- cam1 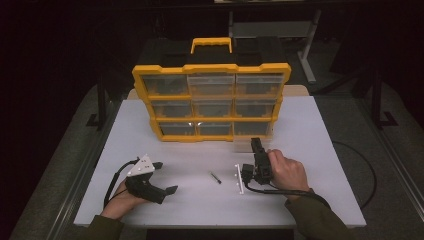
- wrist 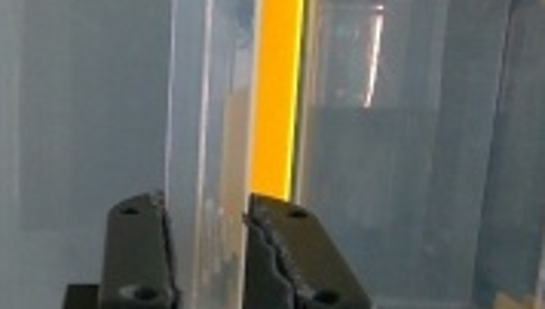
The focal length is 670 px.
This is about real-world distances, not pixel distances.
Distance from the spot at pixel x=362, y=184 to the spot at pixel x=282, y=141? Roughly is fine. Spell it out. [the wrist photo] three inches
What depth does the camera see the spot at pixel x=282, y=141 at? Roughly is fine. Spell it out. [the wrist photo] seven inches
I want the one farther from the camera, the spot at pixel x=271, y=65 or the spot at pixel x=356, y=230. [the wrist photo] the spot at pixel x=356, y=230
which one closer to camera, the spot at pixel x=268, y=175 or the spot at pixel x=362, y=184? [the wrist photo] the spot at pixel x=268, y=175
